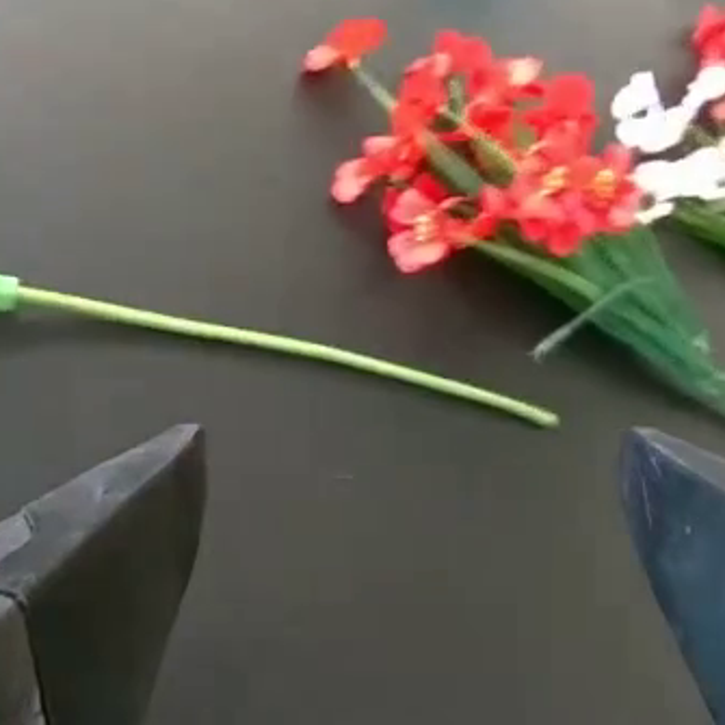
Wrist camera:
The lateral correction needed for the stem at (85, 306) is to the left.
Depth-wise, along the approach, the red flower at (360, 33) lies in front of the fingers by 24.4 centimeters.
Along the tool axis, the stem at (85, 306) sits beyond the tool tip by 10.7 centimeters.
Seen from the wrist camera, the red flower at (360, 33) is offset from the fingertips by 1.0 centimeters left.
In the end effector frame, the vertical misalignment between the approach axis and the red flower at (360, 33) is 7.8 centimeters up.
